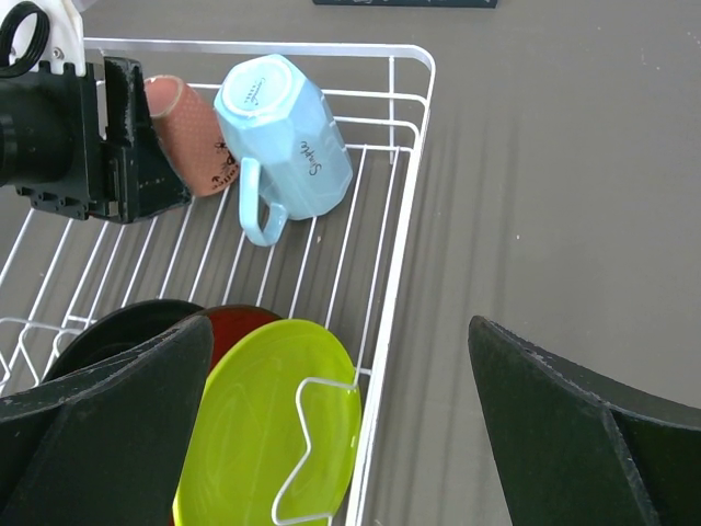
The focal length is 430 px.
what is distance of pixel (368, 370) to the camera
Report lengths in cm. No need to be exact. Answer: 33 centimeters
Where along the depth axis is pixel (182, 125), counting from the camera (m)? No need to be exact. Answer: 0.32 meters
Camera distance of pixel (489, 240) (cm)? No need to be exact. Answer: 36 centimeters
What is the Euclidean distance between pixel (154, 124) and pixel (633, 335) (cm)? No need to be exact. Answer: 39 centimeters
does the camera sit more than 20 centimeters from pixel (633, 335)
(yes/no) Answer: yes
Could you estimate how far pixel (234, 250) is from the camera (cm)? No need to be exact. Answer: 39 centimeters
